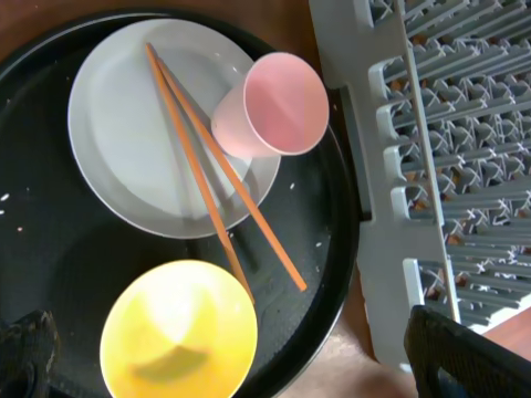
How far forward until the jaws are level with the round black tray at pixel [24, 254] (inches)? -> approx. 5.9 inches
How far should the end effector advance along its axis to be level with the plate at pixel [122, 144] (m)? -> approx. 0.219 meters
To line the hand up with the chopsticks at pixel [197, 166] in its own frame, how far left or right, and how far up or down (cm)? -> left by 3.2 centimeters; down by 3.8 centimeters
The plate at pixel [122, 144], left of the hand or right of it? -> left
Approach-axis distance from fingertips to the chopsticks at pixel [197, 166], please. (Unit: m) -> approx. 0.221 meters
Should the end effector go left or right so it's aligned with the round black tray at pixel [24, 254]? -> left
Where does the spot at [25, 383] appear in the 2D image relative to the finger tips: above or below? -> below
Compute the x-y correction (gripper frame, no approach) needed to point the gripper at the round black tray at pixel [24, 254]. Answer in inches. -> left by 6.2 inches; down by 3.2 inches
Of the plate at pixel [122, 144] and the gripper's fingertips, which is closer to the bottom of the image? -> the gripper's fingertips
